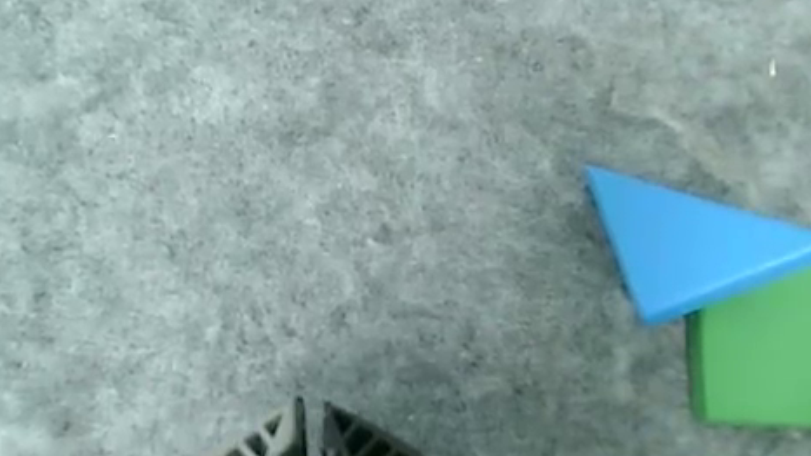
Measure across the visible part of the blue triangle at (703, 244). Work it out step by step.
True size: about 2.0 cm
Edges: (684, 313), (715, 203)
Size in the image = sqrt((715 - 684)^2 + (313 - 203)^2) = 114 px
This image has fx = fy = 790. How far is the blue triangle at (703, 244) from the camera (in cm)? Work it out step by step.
Distance = focal length * true size / size in the image = 790 * 2.0 / 114 = 13.9 cm
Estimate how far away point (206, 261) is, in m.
0.148
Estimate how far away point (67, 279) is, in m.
0.148
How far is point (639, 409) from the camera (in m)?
0.142
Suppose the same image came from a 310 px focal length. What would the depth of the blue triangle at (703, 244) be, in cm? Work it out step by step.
Distance = focal length * true size / size in the image = 310 * 2.0 / 114 = 5.4 cm
